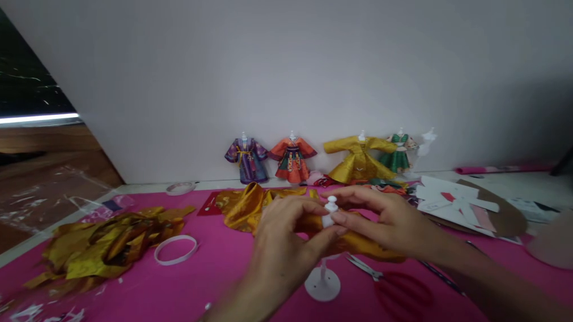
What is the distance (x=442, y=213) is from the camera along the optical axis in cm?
45.1

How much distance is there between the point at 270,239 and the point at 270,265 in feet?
0.09

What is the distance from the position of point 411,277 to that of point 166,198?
701mm

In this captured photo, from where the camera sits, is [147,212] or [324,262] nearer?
[324,262]

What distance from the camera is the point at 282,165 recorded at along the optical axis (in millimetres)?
686

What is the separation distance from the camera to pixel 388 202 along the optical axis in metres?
0.17

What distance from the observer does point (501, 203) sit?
500mm

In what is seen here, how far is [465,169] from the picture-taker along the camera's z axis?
0.71m

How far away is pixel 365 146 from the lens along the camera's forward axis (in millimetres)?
590

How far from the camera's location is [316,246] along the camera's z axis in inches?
6.71

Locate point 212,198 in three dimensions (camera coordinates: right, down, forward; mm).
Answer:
(-245, 166, 604)

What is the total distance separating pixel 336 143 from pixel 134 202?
0.71 metres

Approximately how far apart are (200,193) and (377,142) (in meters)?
0.67

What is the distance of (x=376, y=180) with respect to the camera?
0.58m

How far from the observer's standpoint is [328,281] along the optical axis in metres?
0.32

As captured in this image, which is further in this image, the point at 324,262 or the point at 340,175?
the point at 340,175

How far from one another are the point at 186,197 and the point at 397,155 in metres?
0.77

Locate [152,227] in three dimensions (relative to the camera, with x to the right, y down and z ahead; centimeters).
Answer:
(-32.4, 21.5, 44.4)

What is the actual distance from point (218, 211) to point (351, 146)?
1.650 feet

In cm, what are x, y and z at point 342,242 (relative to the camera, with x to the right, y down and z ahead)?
(6.5, 12.3, 19.9)
